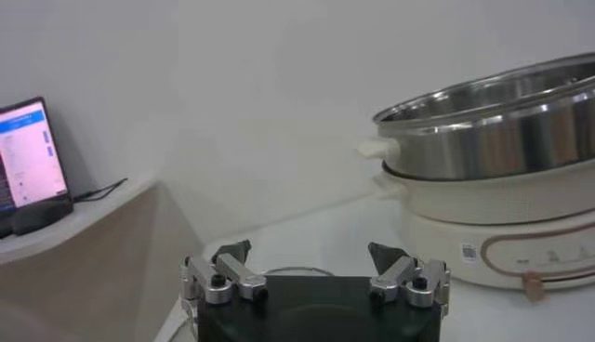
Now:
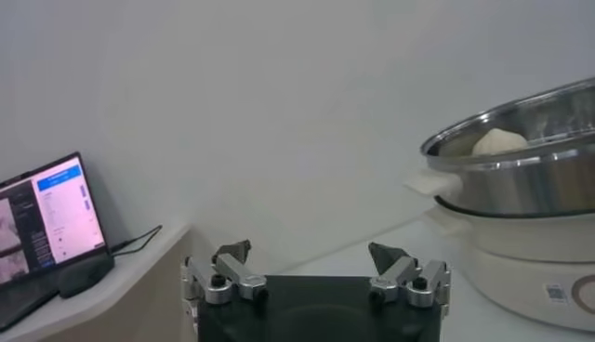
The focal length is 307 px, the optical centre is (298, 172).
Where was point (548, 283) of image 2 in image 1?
[463, 243]
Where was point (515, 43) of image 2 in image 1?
[486, 27]
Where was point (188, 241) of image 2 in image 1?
[153, 196]
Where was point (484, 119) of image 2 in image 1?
[439, 97]
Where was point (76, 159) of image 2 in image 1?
[39, 104]
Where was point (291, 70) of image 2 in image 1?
[265, 32]
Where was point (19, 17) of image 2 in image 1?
out of view
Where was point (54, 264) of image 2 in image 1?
[14, 208]
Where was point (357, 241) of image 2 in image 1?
[318, 208]
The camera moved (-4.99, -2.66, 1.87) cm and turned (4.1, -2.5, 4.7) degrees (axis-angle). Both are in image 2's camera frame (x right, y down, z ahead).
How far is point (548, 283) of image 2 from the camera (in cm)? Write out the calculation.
Same point in image 1: (463, 243)
Lens distortion: small
Corrected for the turn = (463, 243) rotated by (-4.1, 2.5, -4.7) degrees = (490, 254)
Parallax in x = 490 - 548 = -58 px
Pixels from centre = 490 - 298 = 192 px
Depth = (focal length * move right - pixels from centre * move ahead) / parallax = (307 * (-4.99) - 192 * 1.87) / (-58) = (-1531.93 - 359.04) / (-58) = -1890.97 / (-58) = 32.6 cm
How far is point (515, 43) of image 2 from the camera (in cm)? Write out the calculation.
Same point in image 1: (486, 27)
Lens distortion: small
Corrected for the turn = (486, 27) rotated by (-4.1, 2.5, -4.7) degrees = (487, 34)
Parallax in x = 487 - 515 = -28 px
Pixels from centre = 487 - 298 = 189 px
Depth = (focal length * move right - pixels from centre * move ahead) / parallax = (307 * (-4.99) - 189 * 1.87) / (-28) = (-1531.93 - 353.43) / (-28) = -1885.36 / (-28) = 67.3 cm
